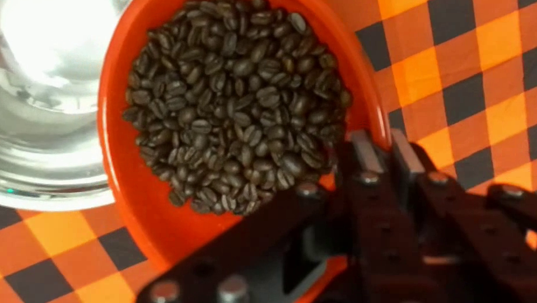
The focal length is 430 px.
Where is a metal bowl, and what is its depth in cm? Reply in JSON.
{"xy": [62, 12], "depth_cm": 29.4}
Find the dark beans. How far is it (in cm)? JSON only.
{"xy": [237, 105], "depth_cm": 20.9}
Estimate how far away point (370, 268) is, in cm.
8.6
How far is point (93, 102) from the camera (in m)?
0.303
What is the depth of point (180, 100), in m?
0.212
